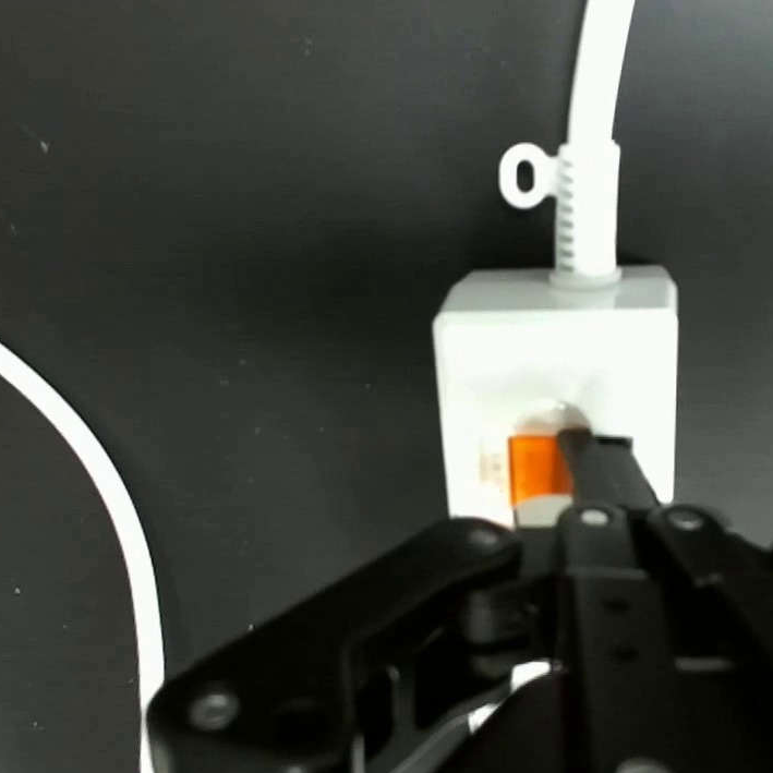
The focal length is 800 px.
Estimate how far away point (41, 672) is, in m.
0.291
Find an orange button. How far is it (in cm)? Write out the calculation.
Location: (541, 478)
Opposite edges: (538, 435), (541, 495)
Apparent span = √((541 − 538)² + (495 − 435)²) = 60 px
True span ≈ 1.3 cm
Distance = focal length × true span / apparent span = 800 × 1.3 / 60 = 17.3 cm
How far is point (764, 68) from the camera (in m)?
0.170
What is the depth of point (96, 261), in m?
0.221
